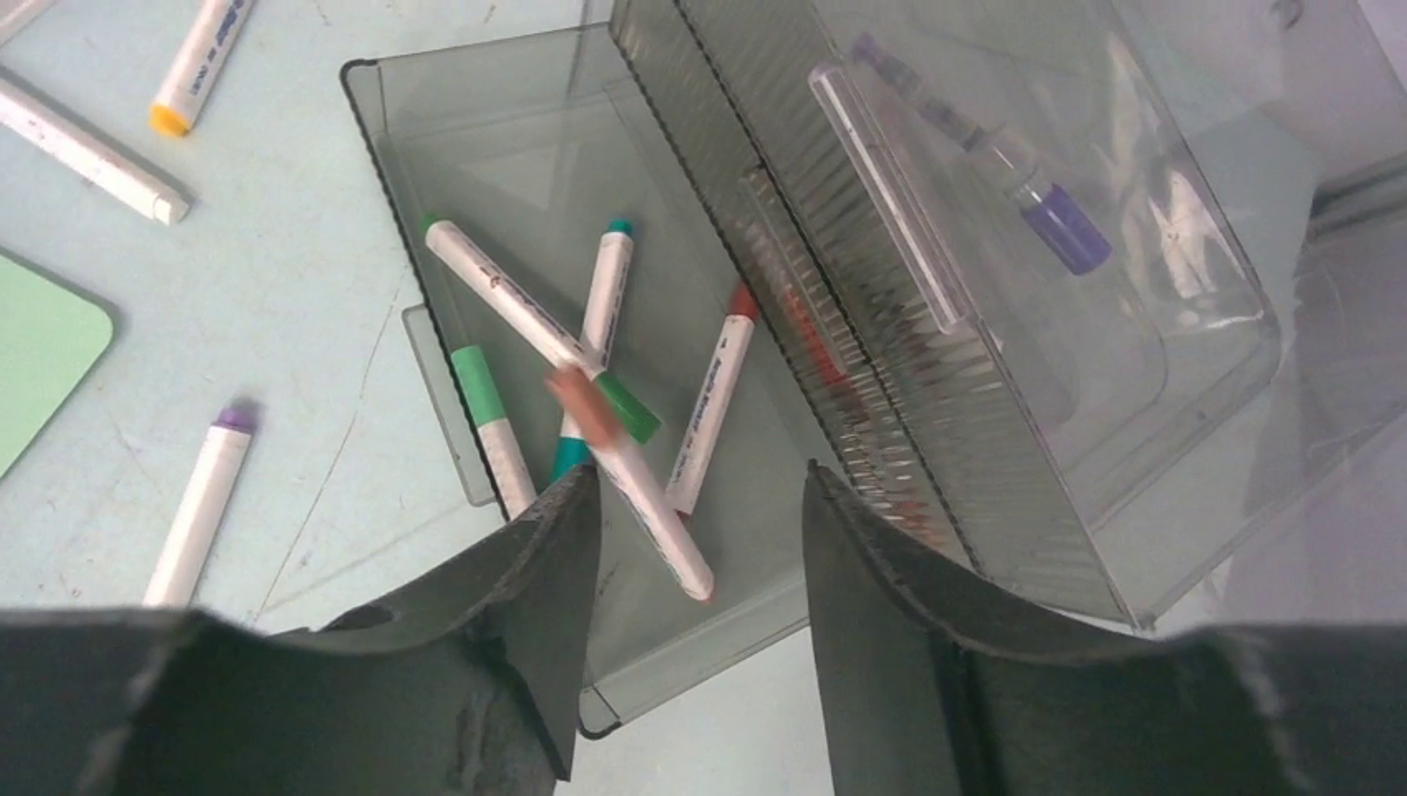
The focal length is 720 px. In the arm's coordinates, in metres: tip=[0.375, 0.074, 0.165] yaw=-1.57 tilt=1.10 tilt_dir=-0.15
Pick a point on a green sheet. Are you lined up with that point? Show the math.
Green sheet: pixel (55, 327)
Where the gripper would land, going straight down: (598, 506)
Offset right in the picture ≈ -0.191 m
Offset up in the picture ≈ 0.059 m
Picture right, in the arm's axes = (cos(yaw), sin(yaw)) = (cos(-1.57), sin(-1.57)) = (0.001, -1.000)
Picture up, in the arm's axes = (-sin(yaw), cos(yaw)) = (1.000, 0.001)
Move = offset right × picture right + offset up × picture up = -0.191 × (0.001, -1.000) + 0.059 × (1.000, 0.001) = (0.059, 0.191) m
New position = tip + move = (0.375, 0.074) + (0.059, 0.191) = (0.434, 0.265) m
Distance to move = √(0.059² + 0.191²) = 0.200 m
Lined up (within 0.02 m)? 0.200 ≥ 0.02, so no
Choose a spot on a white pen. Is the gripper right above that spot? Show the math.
White pen: pixel (231, 430)
Where the gripper would land, going straight down: (598, 506)
Offset right in the picture ≈ -0.133 m
Offset up in the picture ≈ 0.025 m
Picture right, in the arm's axes = (cos(yaw), sin(yaw)) = (cos(-1.57), sin(-1.57)) = (0.001, -1.000)
Picture up, in the arm's axes = (-sin(yaw), cos(yaw)) = (1.000, 0.001)
Move = offset right × picture right + offset up × picture up = -0.133 × (0.001, -1.000) + 0.025 × (1.000, 0.001) = (0.025, 0.133) m
New position = tip + move = (0.375, 0.074) + (0.025, 0.133) = (0.400, 0.207) m
Distance to move = √(0.025² + 0.133²) = 0.135 m
Lined up (within 0.02 m)? 0.135 ≥ 0.02, so no
